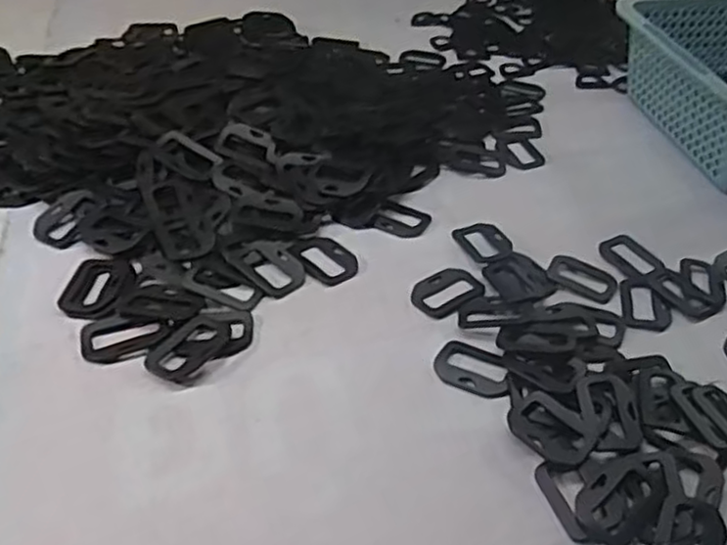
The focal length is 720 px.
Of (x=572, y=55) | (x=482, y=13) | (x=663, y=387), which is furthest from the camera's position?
(x=482, y=13)

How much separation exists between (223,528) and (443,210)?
0.361m

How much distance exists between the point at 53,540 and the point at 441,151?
497mm

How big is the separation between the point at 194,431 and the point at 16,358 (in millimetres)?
151

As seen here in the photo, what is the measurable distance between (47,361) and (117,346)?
0.046 metres

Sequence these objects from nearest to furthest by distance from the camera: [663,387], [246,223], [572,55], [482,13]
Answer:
1. [663,387]
2. [246,223]
3. [572,55]
4. [482,13]

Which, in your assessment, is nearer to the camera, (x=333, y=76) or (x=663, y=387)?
(x=663, y=387)

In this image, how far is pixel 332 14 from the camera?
1046 millimetres

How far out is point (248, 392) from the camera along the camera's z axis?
0.534 m

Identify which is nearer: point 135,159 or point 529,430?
point 529,430

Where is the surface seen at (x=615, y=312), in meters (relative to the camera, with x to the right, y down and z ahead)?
(0.212, 0.034, 0.578)

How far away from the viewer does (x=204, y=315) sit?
0.588 metres

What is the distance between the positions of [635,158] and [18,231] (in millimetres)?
607

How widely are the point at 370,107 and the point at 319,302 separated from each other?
282mm

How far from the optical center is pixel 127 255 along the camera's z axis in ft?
2.098

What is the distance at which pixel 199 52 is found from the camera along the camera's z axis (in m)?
0.894

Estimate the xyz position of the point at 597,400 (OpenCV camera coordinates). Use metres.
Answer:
(0.168, 0.092, 0.496)

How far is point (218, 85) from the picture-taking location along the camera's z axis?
801mm

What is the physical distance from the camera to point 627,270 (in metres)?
0.628

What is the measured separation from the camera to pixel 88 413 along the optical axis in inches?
20.79

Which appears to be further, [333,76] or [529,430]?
[333,76]

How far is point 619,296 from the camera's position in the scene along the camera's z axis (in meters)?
0.597

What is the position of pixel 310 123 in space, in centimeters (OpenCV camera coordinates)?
(-5.1, -15.3, 75.4)
